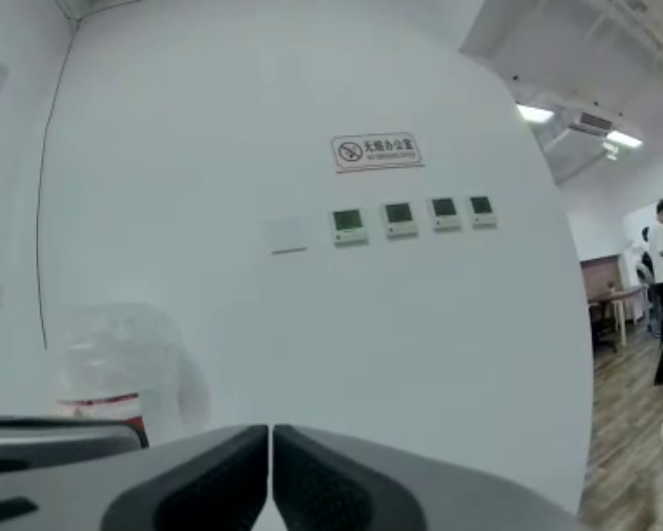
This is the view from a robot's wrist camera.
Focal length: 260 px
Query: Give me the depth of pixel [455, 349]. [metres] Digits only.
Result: 0.627
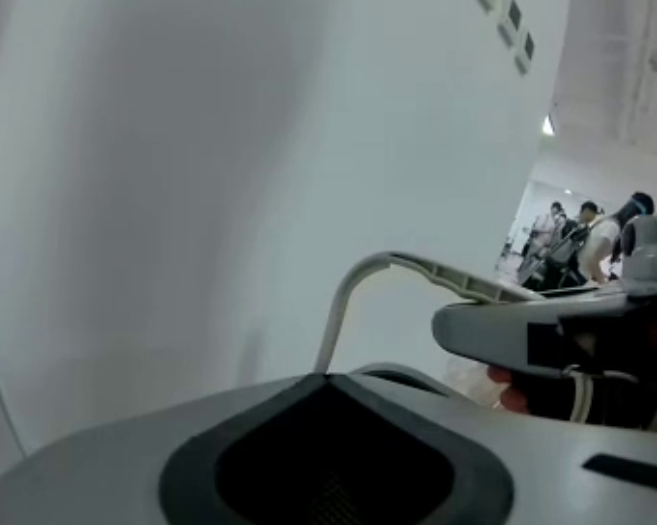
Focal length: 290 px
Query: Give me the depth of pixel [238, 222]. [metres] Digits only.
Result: 0.279
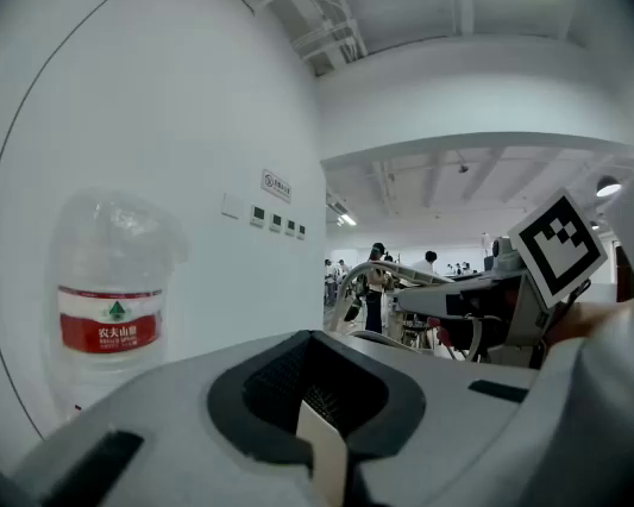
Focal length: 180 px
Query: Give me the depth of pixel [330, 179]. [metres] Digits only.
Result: 4.117
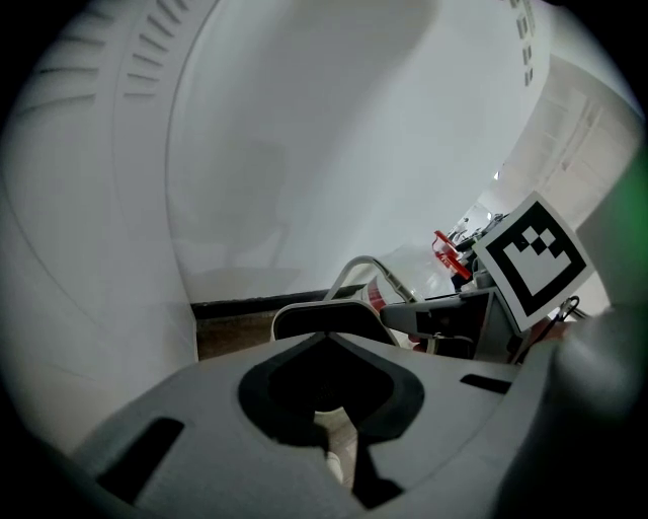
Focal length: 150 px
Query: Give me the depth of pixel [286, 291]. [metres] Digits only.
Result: 0.497
